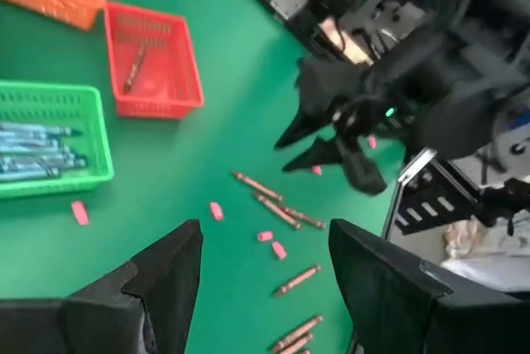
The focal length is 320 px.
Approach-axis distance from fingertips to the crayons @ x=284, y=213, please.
34.2 cm more.
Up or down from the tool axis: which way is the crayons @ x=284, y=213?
You'd move down.
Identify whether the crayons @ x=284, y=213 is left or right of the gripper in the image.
right
